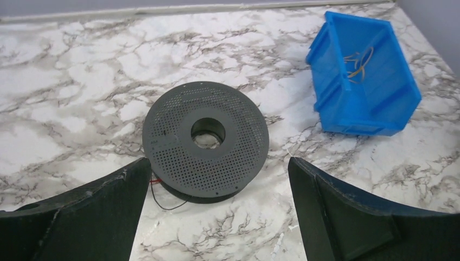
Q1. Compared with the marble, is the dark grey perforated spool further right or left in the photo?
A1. right

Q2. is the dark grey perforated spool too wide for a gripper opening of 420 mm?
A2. Nope

